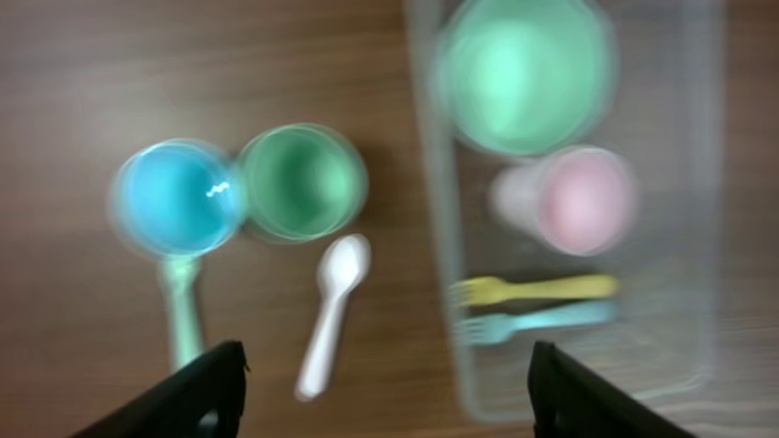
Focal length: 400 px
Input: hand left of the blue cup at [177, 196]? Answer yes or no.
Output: no
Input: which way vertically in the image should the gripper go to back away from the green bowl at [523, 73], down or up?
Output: down
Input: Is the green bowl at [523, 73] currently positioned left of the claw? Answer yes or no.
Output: no
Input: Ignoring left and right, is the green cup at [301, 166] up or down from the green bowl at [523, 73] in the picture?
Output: down
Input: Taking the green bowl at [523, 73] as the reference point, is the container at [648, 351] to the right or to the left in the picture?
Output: right
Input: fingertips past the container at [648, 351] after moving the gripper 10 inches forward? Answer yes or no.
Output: yes
